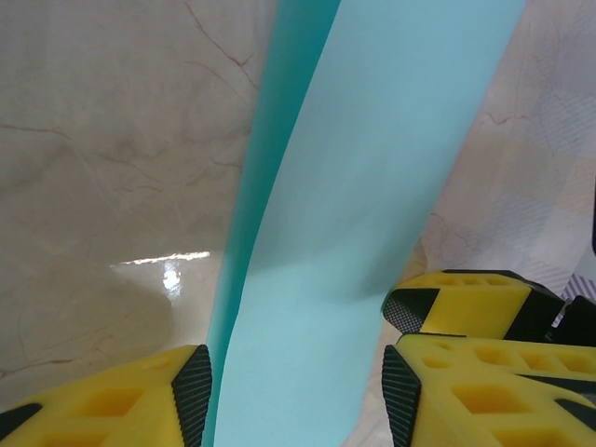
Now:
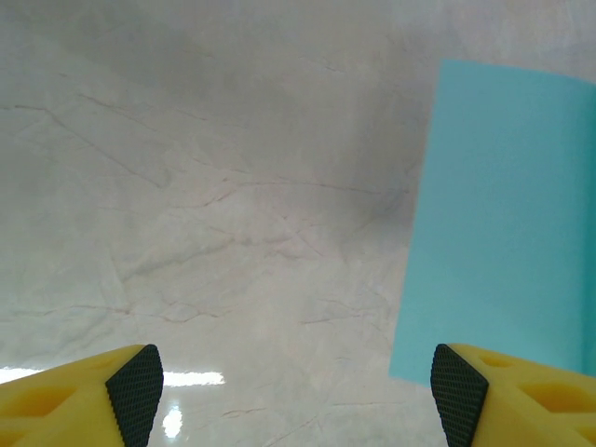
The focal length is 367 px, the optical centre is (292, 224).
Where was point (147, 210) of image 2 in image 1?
out of view
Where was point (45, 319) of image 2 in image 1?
out of view
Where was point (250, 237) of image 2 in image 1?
[130, 136]
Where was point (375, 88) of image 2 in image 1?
out of view
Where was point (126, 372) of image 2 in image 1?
on the gripper
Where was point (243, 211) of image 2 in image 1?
[80, 44]
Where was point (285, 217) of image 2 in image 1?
[243, 62]
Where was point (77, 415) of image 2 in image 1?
on the gripper
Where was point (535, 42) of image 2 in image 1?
out of view
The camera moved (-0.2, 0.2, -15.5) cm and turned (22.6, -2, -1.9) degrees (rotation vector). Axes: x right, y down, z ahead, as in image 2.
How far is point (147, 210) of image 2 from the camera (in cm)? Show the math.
Same point in image 1: out of view, so can't triangulate
Estimated depth ≈ 19.0 cm
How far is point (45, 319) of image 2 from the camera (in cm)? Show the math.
Same point in image 1: out of view, so can't triangulate
Estimated depth ≈ 16.8 cm
